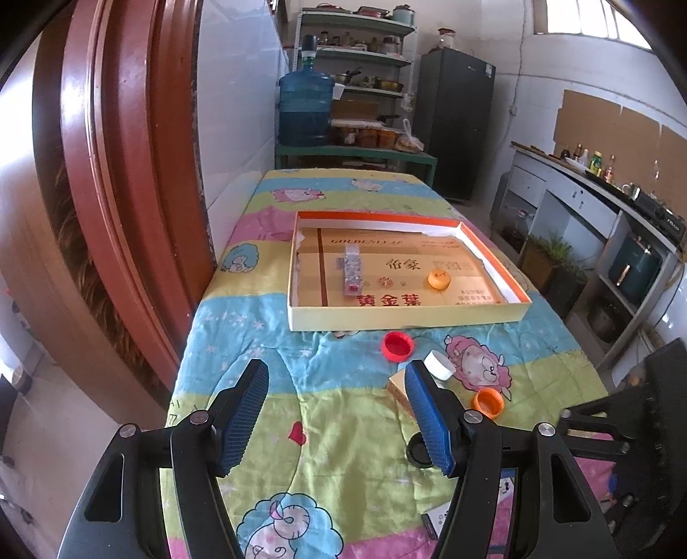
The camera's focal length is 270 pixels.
what is distance of the gold box near (397, 387) to the camera
Answer in a sentence.
That's 8.1 inches.
What depth would a depth sensor at the camera report for the shallow cardboard tray near (404, 316)? Tell me briefly.
Looks like 10.3 inches.
Could you check which is nearer to the camera, the cartoon quilt near (301, 387) or the red cap near (397, 346)? Answer in a sentence.
It's the cartoon quilt.
Calculate the distance from the gold box near (397, 387) to the white cap near (440, 364). Tell me briefly.
approx 1.8 inches
The red cap near (397, 346) less wide than 2 inches?
yes
Of the small orange cap near (439, 280) and the black lid near (419, 452), which one is farther from the camera? Answer in a sentence.
It's the small orange cap.
